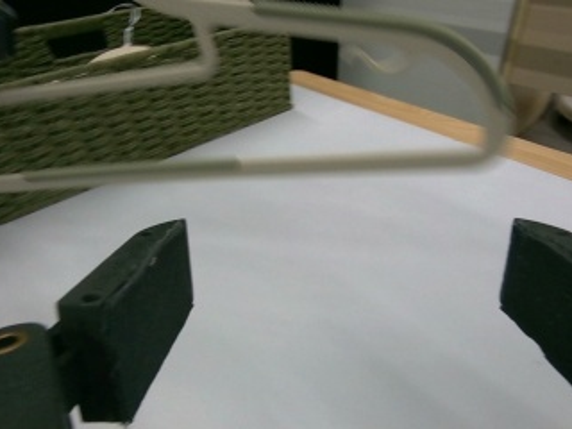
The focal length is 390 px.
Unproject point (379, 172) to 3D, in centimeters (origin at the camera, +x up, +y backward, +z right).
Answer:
(4.4, -39.8, 9.8)

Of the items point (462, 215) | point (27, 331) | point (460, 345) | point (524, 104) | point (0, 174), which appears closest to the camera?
point (27, 331)

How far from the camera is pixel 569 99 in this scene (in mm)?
1626

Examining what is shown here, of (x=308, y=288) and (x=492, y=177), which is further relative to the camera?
(x=492, y=177)

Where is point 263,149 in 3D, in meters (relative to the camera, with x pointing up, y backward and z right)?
(0.078, -0.468, -0.026)

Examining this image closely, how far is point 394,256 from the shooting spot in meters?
0.308

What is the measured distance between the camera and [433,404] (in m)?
0.213

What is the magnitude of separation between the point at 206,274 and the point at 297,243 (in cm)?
7.8

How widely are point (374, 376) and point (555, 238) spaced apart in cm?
17.6

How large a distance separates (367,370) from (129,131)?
34.4cm

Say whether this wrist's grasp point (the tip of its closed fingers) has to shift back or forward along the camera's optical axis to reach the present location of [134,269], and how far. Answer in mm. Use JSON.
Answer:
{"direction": "back", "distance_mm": 37}

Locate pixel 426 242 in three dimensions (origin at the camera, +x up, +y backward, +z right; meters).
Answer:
(-0.023, -0.317, 0.118)

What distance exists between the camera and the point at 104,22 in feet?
1.922

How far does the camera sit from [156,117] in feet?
1.444

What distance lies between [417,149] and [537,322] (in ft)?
1.240

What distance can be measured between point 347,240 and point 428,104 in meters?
1.420

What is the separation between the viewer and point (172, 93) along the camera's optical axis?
441mm

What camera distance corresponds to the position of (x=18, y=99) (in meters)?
0.358

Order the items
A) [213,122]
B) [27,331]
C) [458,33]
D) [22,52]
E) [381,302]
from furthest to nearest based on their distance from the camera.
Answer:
[458,33]
[22,52]
[213,122]
[381,302]
[27,331]

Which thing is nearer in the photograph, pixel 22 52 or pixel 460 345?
pixel 460 345

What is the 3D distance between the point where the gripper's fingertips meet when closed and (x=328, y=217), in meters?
0.245

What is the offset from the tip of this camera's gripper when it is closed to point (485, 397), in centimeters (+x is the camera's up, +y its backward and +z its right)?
(-9.8, -10.1, 9.7)

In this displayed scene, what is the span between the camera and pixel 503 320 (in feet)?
0.823

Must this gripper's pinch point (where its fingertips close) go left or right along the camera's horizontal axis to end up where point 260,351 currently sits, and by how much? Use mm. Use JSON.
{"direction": "left", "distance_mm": 33}

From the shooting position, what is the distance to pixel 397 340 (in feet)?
0.813

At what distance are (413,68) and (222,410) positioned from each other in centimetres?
156.9
